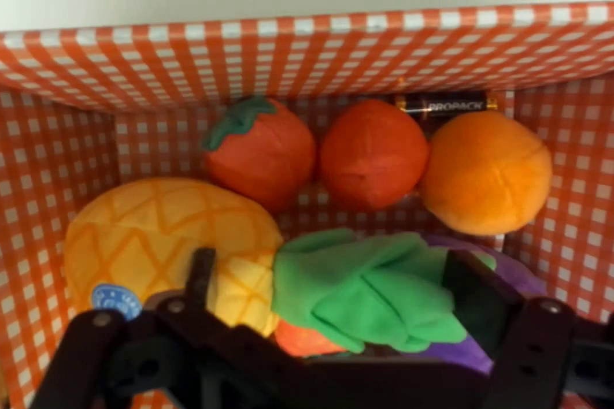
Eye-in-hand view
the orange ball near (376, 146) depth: 17.9 centimeters
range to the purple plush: 18.3 centimeters
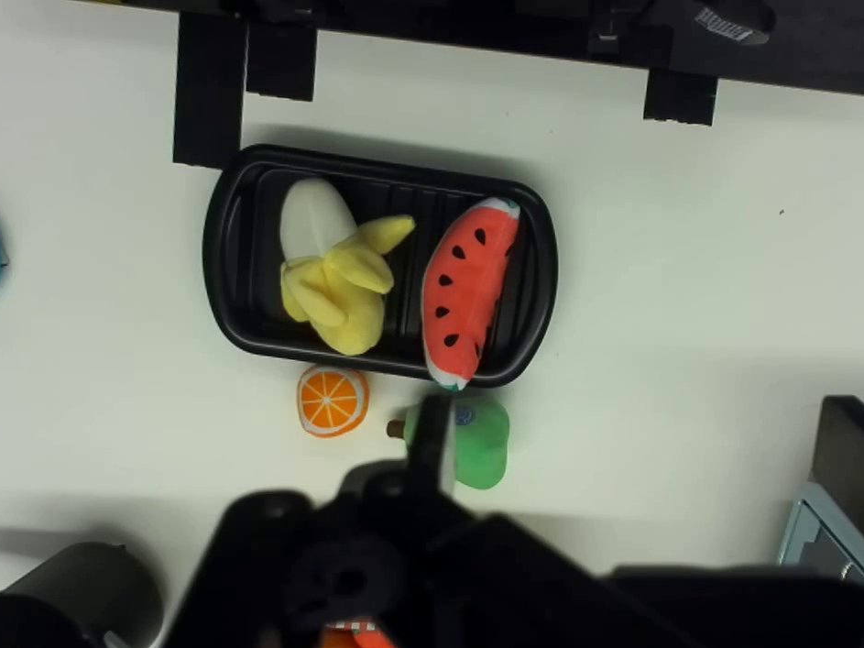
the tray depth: 50.0 centimeters
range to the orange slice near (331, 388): 49.9 centimeters
